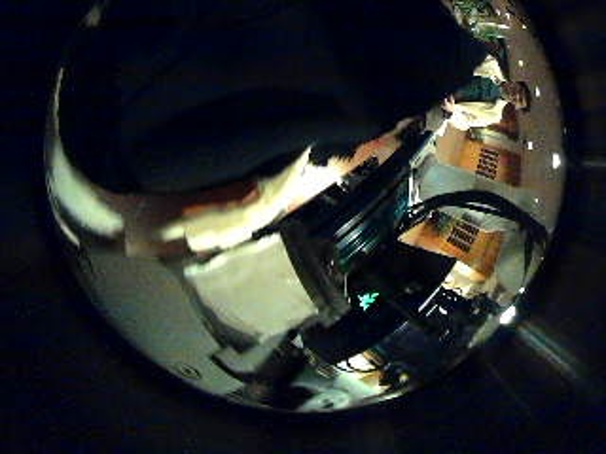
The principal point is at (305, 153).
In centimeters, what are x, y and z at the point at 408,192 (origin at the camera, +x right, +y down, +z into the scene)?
(20.8, 7.9, 24.5)

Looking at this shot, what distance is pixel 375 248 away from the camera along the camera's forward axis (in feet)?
0.852

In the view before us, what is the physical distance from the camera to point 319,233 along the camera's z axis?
0.188m

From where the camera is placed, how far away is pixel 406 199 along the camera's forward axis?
0.824ft

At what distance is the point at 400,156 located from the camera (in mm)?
243

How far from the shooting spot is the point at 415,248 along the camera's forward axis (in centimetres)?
25.4

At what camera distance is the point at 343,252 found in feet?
0.669

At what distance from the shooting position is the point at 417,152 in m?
0.227

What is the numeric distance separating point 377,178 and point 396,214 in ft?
0.363

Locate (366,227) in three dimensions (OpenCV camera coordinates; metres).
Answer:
(0.103, 0.125, 0.212)

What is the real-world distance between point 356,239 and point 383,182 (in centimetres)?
10.5

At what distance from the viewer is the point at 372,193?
207mm

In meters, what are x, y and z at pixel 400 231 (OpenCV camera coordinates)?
(0.247, 0.204, 0.297)

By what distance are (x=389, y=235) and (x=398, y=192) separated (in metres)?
0.125

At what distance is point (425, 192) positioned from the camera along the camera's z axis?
232mm
